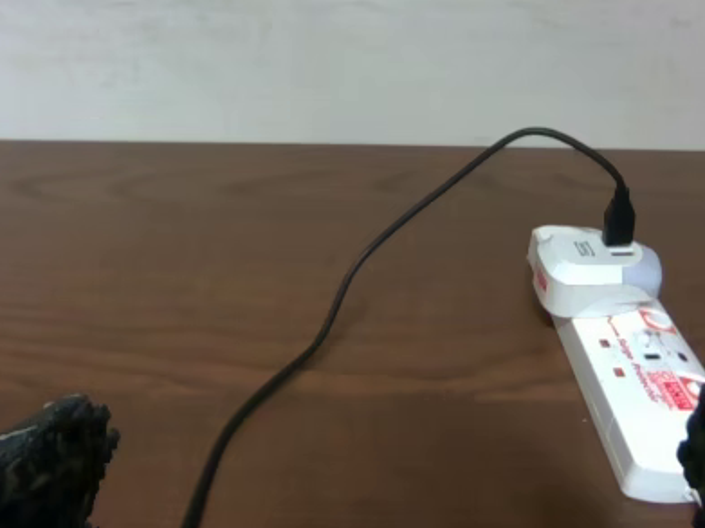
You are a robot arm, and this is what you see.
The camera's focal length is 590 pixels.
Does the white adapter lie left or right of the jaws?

right

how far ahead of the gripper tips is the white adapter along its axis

17.8 centimetres

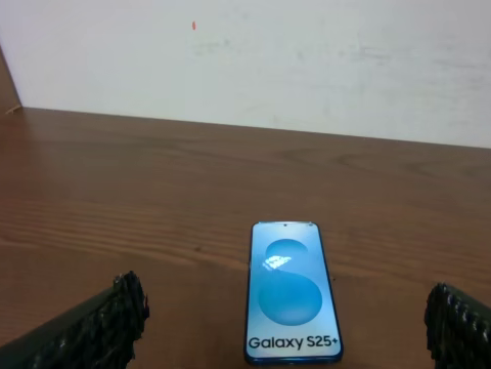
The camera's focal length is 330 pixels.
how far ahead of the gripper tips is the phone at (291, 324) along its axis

11.7 centimetres

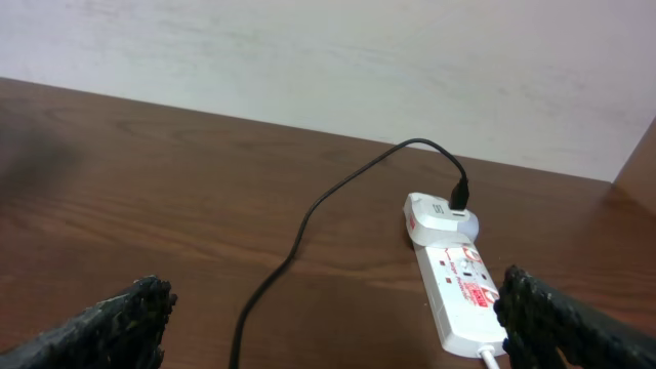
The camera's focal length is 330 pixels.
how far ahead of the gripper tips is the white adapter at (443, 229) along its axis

21.5 centimetres

